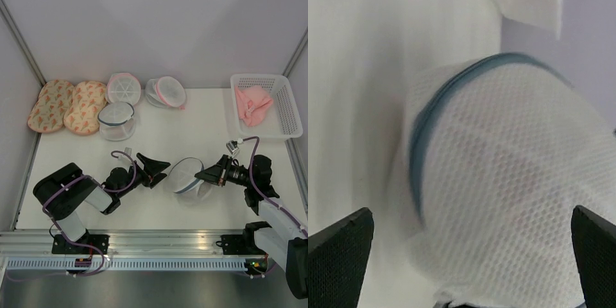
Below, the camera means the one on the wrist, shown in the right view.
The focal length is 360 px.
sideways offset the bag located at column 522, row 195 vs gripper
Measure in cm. 2.7 centimeters right
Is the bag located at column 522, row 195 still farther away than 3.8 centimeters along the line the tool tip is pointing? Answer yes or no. no
